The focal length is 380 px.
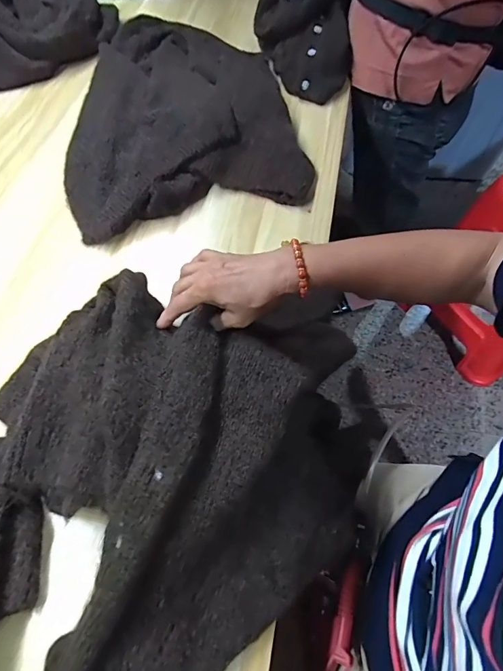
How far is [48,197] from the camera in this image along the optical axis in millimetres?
650

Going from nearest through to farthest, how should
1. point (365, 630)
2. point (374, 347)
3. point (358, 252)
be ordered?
point (358, 252) → point (365, 630) → point (374, 347)

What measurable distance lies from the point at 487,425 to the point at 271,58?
110.7 centimetres

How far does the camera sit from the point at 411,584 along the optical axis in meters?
0.368

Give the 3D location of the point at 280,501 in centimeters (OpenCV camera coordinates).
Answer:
(2.8, 16.0, 36.2)

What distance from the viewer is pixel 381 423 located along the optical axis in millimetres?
1144

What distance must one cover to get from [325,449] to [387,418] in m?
0.797

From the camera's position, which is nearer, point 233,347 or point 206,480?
point 206,480

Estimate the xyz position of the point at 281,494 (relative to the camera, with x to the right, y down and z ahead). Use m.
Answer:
(0.029, 0.154, 0.365)

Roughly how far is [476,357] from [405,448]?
14.19 inches

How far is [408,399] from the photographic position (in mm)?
1183

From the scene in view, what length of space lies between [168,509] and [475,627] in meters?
0.226

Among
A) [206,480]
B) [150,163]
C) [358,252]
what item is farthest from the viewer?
[150,163]

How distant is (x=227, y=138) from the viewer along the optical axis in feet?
2.127

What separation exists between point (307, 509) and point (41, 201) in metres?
0.635

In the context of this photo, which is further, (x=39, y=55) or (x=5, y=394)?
(x=39, y=55)

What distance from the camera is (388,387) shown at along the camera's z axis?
120.5 cm

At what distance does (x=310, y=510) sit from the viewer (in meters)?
0.375

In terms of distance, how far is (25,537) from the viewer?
383 millimetres

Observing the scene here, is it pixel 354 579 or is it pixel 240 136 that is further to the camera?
pixel 240 136

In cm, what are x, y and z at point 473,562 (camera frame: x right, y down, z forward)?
(15.4, 15.8, 26.4)

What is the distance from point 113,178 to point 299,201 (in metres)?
0.304

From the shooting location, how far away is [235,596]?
340 millimetres
